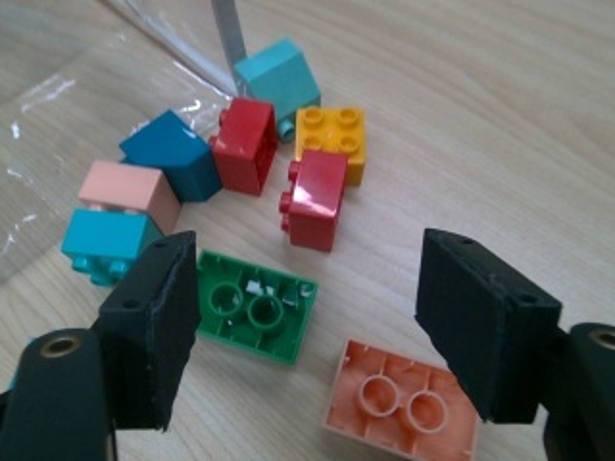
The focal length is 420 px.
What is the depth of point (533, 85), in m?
0.22
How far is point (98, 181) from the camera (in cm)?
17.4
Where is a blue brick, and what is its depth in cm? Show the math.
Location: (166, 148)
Opposite edges: (143, 129), (211, 197)
Size in pixels = sqrt((211 - 143)**2 + (197 - 129)**2) = 96 px
Actual size ~ 4.3 cm
Distance = focal length * actual size / size in pixels = 420 * 4.3 / 96 = 18.8 cm
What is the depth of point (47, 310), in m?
0.18
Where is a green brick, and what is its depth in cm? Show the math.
Location: (256, 300)
Opposite edges: (237, 344), (260, 267)
Size in pixels = sqrt((260 - 237)**2 + (344 - 267)**2) = 80 px
Actual size ~ 3.0 cm
Distance = focal length * actual size / size in pixels = 420 * 3.0 / 80 = 15.8 cm
